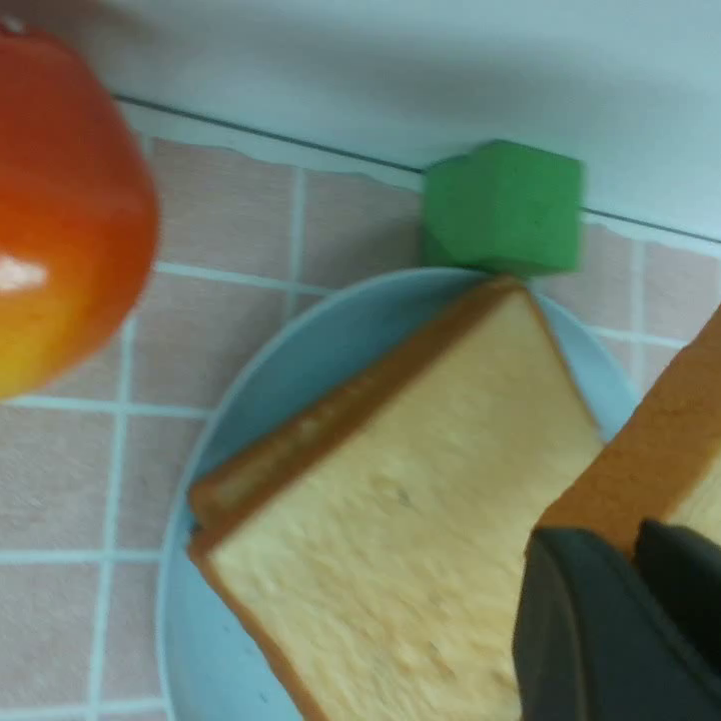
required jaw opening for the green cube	50mm.
